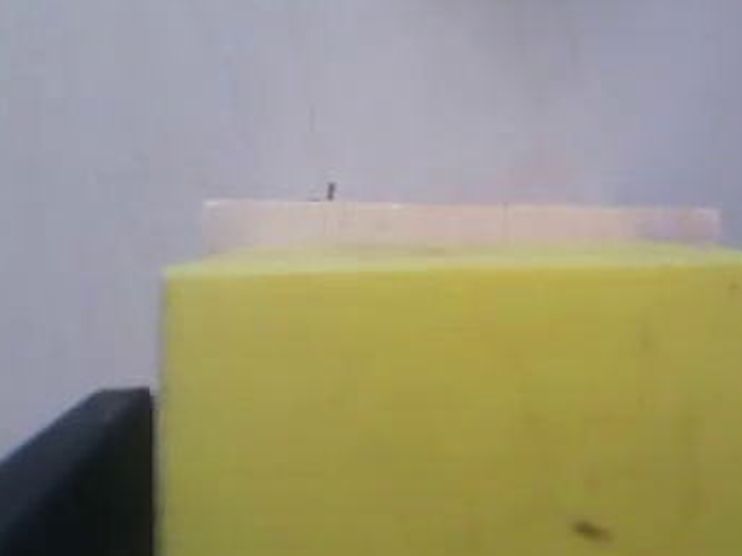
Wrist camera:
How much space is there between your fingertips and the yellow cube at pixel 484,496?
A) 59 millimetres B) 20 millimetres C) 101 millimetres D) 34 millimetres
B)
